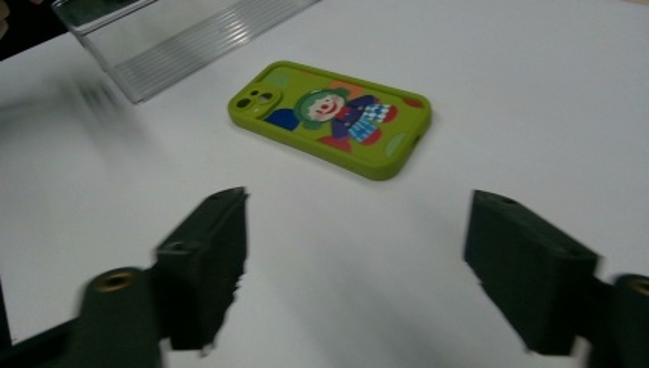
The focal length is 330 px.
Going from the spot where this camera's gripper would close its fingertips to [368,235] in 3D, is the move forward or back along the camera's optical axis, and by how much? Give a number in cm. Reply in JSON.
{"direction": "forward", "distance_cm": 8.1}

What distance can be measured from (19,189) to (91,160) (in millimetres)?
63

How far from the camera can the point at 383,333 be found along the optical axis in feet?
0.527

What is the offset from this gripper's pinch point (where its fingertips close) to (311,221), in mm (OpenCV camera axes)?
(-17, 17, 93)

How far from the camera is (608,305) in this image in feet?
0.204

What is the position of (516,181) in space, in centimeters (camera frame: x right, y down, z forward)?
(11.4, -0.1, 19.7)

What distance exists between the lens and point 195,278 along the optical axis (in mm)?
65

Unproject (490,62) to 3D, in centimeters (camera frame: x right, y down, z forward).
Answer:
(13.4, -9.8, 26.7)

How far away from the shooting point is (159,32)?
367 mm

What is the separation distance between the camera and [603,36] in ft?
0.856

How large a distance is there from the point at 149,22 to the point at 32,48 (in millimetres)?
244

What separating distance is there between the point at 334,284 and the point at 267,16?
0.328 metres

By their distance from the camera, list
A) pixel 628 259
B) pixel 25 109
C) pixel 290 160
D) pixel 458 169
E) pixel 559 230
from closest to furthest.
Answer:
pixel 559 230, pixel 628 259, pixel 458 169, pixel 290 160, pixel 25 109

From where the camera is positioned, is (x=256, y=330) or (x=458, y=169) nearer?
(x=256, y=330)

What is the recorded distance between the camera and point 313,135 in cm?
23.5

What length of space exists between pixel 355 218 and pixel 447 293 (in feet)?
0.214

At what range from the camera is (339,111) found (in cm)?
24.5

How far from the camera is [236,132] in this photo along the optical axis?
0.880ft

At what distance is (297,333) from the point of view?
16.7 cm

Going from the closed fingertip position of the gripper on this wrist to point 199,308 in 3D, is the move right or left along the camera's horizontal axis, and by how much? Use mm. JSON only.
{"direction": "left", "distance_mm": 34}

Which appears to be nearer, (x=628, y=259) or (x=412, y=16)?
(x=628, y=259)

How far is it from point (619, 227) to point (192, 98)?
325mm

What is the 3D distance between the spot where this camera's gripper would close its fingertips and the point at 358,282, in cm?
8.1

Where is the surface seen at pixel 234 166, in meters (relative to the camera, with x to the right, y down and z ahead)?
(-0.066, -0.013, 0.246)

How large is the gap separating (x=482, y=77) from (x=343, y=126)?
0.392 ft

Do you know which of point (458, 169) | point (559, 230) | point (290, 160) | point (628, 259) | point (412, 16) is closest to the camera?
point (559, 230)

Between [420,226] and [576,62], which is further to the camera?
[576,62]
